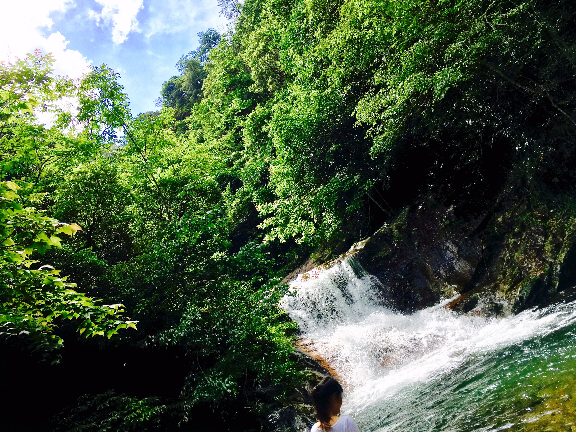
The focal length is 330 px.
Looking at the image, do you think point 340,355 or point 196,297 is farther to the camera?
point 340,355

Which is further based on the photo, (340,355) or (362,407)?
(340,355)

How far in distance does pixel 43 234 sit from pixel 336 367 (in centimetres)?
831

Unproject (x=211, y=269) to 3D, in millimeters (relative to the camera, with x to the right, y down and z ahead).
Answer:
(-1456, 1026, 6242)

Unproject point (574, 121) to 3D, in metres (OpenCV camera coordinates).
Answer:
(6.23, -2.06, 7.12)

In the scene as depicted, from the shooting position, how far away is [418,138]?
12547 millimetres

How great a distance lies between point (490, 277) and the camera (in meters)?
9.37

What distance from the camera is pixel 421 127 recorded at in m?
10.9

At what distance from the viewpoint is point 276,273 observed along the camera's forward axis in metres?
7.23

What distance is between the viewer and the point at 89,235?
31.5ft

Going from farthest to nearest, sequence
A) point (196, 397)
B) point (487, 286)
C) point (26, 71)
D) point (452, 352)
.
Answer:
1. point (487, 286)
2. point (452, 352)
3. point (196, 397)
4. point (26, 71)

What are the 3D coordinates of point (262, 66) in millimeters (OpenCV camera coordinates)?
(-1524, -8934, 19484)

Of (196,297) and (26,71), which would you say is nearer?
(26,71)

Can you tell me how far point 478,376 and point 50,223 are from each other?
6.63 meters

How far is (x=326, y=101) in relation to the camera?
535 inches

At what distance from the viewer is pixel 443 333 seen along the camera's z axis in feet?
28.9

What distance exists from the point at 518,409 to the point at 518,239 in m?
6.39

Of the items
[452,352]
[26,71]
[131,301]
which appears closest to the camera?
[26,71]

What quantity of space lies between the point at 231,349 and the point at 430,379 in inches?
161

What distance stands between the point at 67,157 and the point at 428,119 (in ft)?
34.0

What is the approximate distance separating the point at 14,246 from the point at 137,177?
801cm

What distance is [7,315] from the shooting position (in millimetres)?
3035

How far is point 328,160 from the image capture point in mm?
13867
